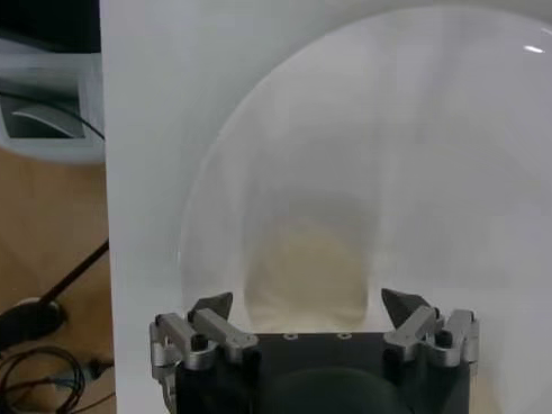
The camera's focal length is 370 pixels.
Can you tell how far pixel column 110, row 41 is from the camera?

242 mm

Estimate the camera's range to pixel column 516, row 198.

226 mm

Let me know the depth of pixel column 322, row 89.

216 mm

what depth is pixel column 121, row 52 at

242 mm

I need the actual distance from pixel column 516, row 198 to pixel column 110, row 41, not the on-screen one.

277 mm

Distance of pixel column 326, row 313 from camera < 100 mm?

no

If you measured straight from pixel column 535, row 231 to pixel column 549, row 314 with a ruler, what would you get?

58 mm

